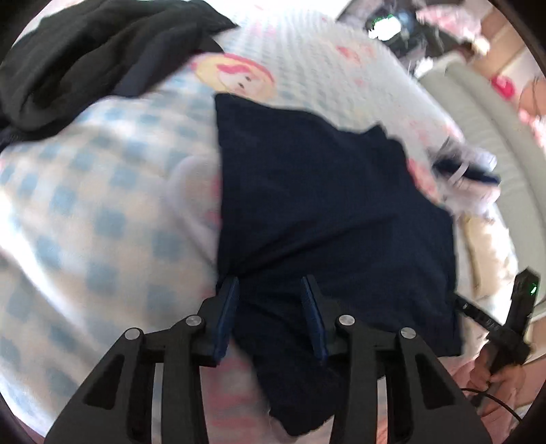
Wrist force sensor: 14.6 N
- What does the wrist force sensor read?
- 14.6 N
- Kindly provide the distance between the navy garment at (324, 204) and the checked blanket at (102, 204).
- 0.151 metres
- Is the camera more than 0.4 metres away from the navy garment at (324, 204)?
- nope
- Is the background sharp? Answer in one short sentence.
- No, the background at the top right is blurry.
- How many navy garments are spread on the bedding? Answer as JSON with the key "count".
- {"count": 1}
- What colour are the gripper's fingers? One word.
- Black
